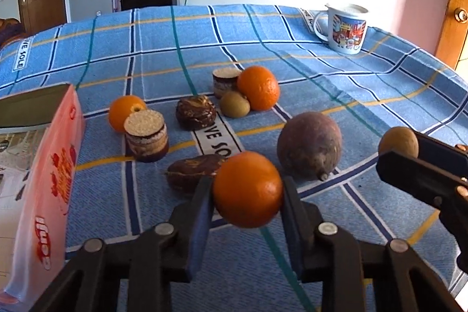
Query: The printed white mug would end up on which side, right or left, if the picture were turned through 360°?
Result: Right
Query: Pushing the printed white mug from its left side in the image, would it travel toward the middle or the edge of the photo?
Result: The edge
